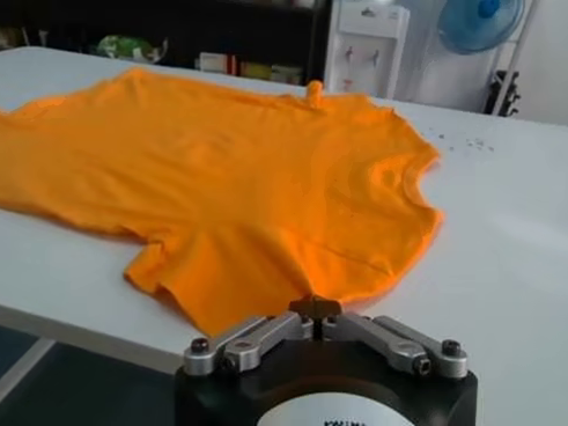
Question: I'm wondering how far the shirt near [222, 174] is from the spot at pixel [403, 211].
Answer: A straight line from the spot at pixel [403, 211] to the shirt near [222, 174] would be 19.1 cm long.

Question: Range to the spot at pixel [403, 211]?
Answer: The camera sees the spot at pixel [403, 211] at a depth of 36.4 cm.

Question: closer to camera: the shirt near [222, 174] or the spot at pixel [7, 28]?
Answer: Between the shirt near [222, 174] and the spot at pixel [7, 28], the one that comes first in depth is the shirt near [222, 174].

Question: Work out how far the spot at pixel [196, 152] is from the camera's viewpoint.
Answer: In this image, the depth of the spot at pixel [196, 152] is roughly 44.8 cm.

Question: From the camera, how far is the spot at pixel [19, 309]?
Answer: Seen from the camera, the spot at pixel [19, 309] lies at a depth of 24.9 cm.

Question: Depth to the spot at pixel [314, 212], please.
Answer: The camera sees the spot at pixel [314, 212] at a depth of 36.1 cm.

